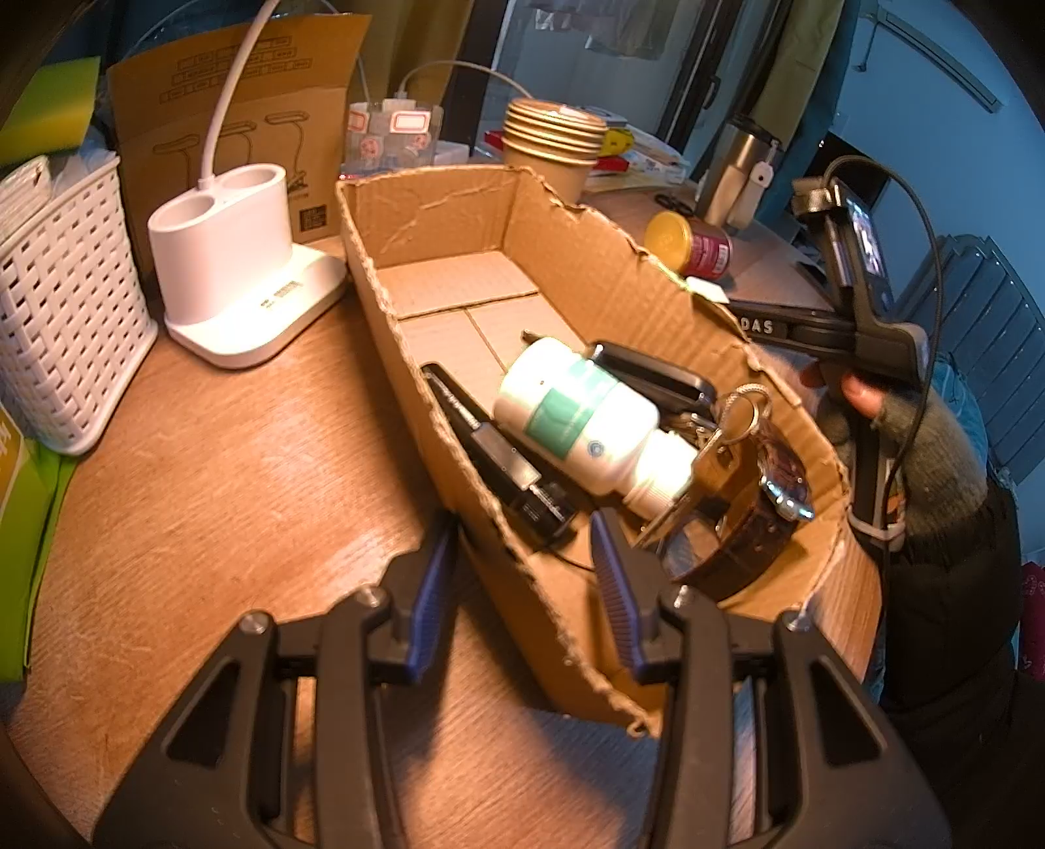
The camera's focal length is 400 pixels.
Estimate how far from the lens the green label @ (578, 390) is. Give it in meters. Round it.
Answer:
0.14m
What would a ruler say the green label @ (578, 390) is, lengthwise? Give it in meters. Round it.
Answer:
0.04m
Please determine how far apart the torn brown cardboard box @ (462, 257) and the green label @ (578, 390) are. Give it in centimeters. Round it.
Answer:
16cm
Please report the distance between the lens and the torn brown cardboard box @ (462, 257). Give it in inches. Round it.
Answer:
10in
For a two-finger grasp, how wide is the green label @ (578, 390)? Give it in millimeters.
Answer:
17mm
